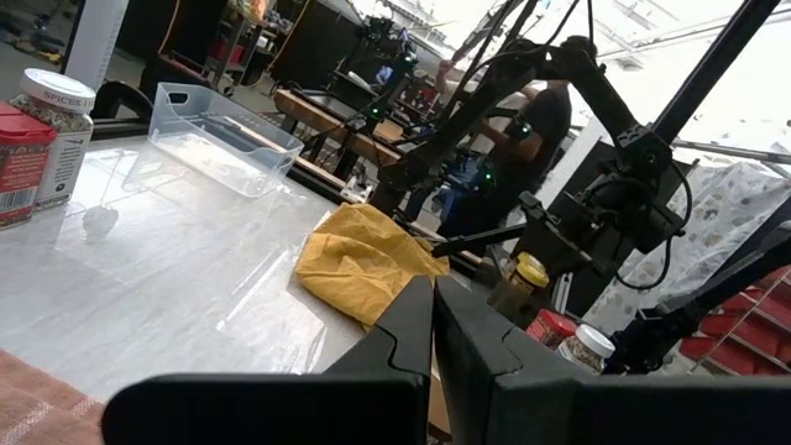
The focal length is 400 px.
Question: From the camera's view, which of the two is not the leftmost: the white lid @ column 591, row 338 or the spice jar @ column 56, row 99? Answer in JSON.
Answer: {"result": "the white lid"}

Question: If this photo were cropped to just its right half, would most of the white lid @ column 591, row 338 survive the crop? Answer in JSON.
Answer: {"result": "yes"}

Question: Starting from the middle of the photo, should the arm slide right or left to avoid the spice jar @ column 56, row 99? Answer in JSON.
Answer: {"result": "right"}

